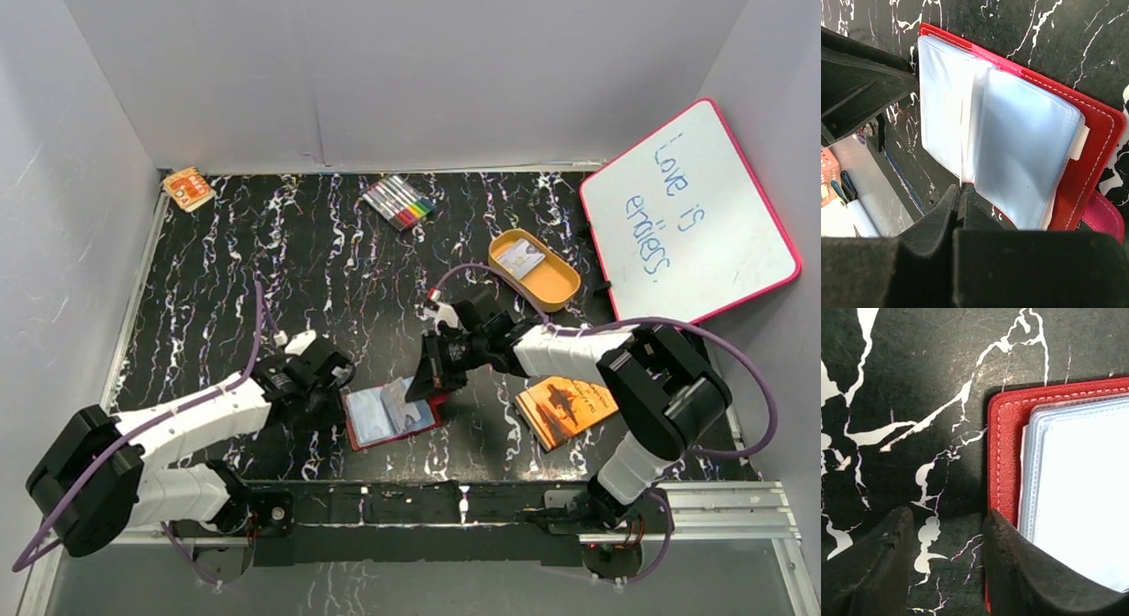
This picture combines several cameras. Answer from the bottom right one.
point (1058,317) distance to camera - 0.127 metres
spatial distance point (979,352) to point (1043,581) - 0.074 metres
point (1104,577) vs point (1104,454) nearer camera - point (1104,454)
